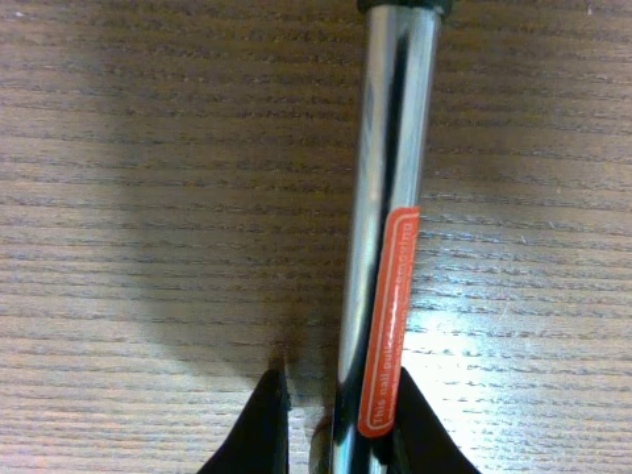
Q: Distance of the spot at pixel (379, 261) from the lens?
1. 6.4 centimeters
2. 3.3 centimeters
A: 1
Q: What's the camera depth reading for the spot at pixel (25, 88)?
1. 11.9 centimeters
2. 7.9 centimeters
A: 2
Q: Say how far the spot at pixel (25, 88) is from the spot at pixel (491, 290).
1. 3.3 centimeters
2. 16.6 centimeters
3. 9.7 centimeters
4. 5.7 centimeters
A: 3
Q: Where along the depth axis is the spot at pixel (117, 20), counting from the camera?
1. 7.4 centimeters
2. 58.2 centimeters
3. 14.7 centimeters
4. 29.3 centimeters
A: 1
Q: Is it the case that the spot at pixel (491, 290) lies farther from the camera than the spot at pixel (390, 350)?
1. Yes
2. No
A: 1
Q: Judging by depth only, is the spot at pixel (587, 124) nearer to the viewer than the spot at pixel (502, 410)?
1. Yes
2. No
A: 1
